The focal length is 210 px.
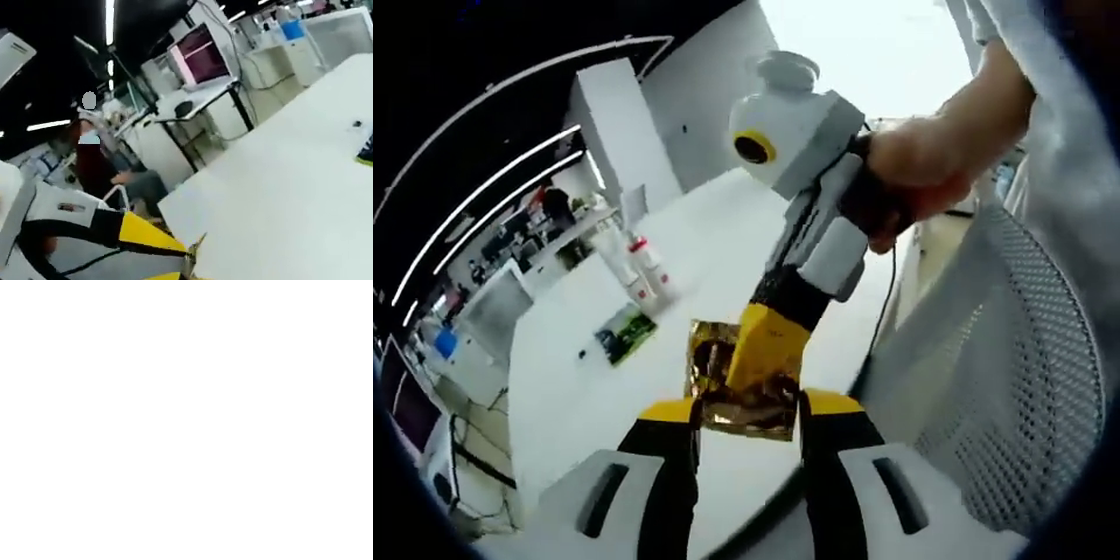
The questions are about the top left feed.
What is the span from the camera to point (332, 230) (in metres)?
0.207

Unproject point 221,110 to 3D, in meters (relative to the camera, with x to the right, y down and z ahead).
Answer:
(0.353, -0.305, 2.123)

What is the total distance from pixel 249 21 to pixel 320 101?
17.848 ft

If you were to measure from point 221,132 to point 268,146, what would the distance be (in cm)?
169.1

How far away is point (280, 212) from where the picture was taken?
29.0 cm

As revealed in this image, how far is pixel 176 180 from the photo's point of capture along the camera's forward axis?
191.7 centimetres

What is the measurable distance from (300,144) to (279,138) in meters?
0.076

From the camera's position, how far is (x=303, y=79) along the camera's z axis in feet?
8.480

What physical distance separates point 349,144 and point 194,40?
657mm

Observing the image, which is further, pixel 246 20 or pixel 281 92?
pixel 246 20

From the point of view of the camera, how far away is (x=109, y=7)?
2548 millimetres

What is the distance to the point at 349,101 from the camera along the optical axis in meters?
0.443

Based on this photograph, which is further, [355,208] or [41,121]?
[41,121]

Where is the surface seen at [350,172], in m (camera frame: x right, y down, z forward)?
(0.266, 0.038, 0.265)

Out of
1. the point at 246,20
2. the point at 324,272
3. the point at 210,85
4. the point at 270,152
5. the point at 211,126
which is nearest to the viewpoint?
the point at 324,272

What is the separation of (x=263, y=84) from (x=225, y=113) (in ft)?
6.089

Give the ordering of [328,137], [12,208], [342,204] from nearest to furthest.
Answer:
1. [12,208]
2. [342,204]
3. [328,137]

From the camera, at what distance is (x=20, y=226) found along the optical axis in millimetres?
112

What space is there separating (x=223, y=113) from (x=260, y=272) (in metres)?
1.986

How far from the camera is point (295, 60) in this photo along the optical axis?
2.498 metres

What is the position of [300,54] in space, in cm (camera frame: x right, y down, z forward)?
(147.8, -119.6, 235.6)

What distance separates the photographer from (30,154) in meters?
4.074

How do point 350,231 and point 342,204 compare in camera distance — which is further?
point 342,204
